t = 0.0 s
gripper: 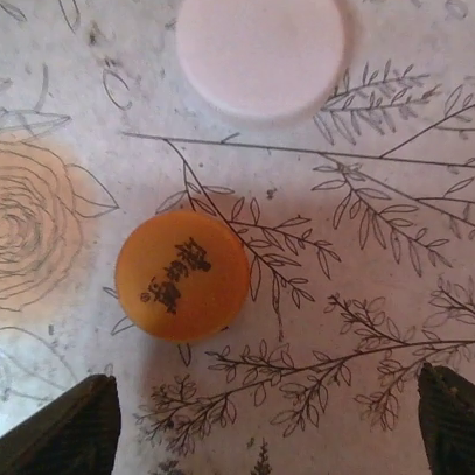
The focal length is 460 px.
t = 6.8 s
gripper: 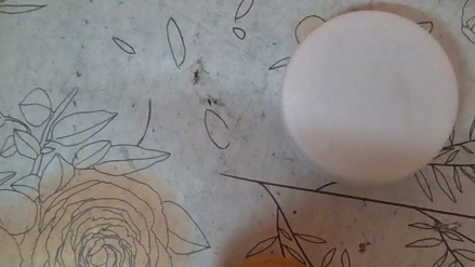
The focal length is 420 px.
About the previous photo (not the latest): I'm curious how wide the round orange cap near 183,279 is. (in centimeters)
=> 3 cm
